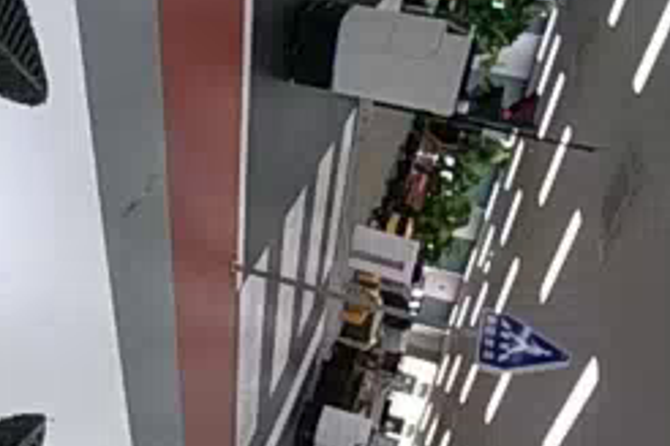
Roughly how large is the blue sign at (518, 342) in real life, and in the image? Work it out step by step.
Real size ≈ 42.0 cm
Edge pixels: (477, 342), (554, 342)
Size in pixels = 554 - 477 = 77 px
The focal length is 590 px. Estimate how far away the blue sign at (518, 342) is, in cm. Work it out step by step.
Depth = focal length * real size / size in pixels = 590 * 42.0 / 77 = 321.8 cm
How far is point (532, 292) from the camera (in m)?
7.906
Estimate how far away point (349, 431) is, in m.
8.685
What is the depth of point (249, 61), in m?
3.268
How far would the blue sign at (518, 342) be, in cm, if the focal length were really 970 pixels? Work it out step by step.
Depth = focal length * real size / size in pixels = 970 * 42.0 / 77 = 529.1 cm
